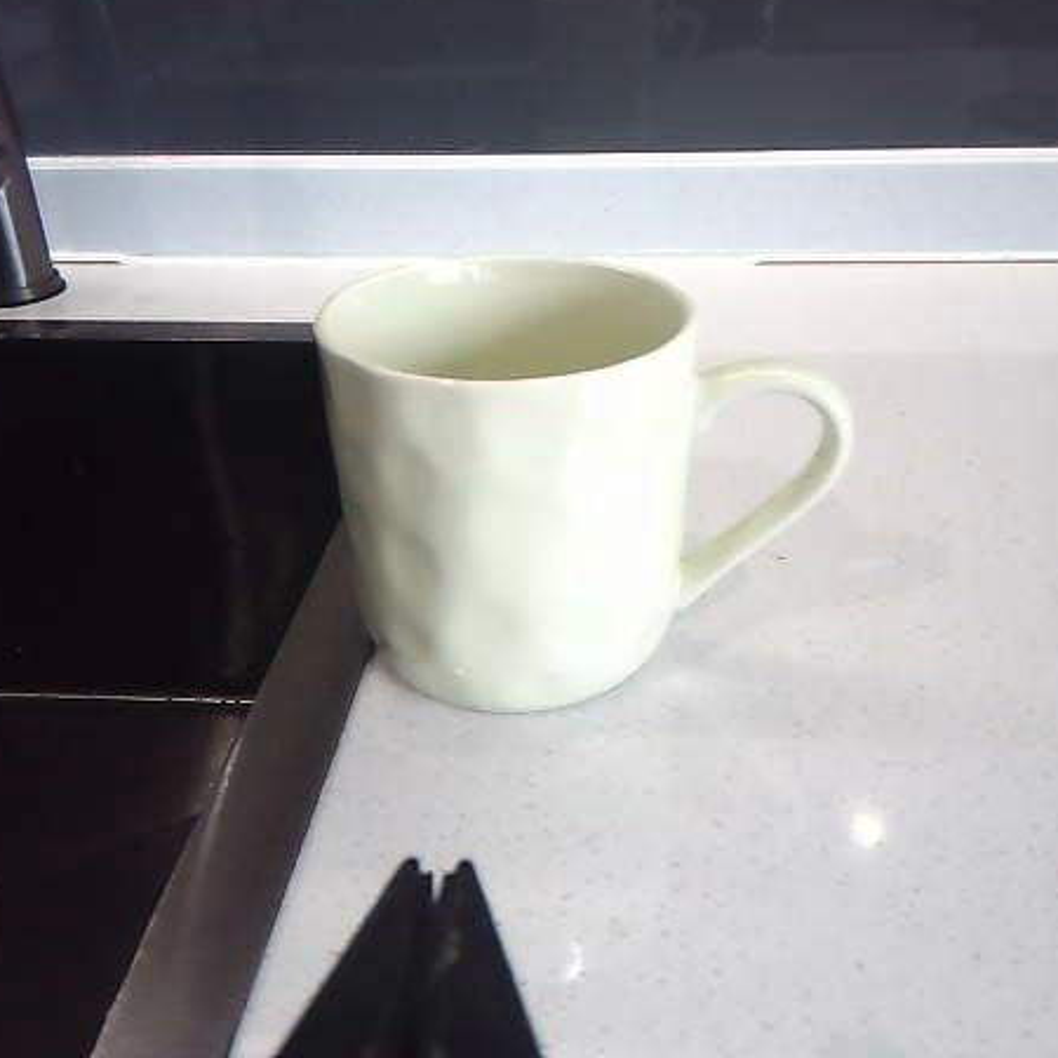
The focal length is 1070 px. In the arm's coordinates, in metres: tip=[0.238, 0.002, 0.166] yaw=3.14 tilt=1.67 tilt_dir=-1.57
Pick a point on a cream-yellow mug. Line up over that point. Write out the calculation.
Cream-yellow mug: pixel (513, 483)
Where the gripper would land: below the picture
Error right in the picture ≈ 0.000 m
Error up in the picture ≈ 0.138 m
Picture right, in the arm's axes = (cos(yaw), sin(yaw)) = (cos(3.14), sin(3.14)) = (-1.000, 0.002)
Picture up, in the arm's axes = (-sin(yaw), cos(yaw)) = (-0.002, -1.000)
Move = error right * picture right + error up * picture up = 0.000 * (-1.000, 0.002) + 0.138 * (-0.002, -1.000) = (0.000, -0.138) m
Target = tip + move = (0.238, 0.002) + (0.000, -0.138) = (0.238, -0.136) m
Distance to move = sqrt(0.000^2 + (-0.138)^2) = 0.138 m
Already lined up (within 0.02 m)? 0.138 >= 0.02, so no
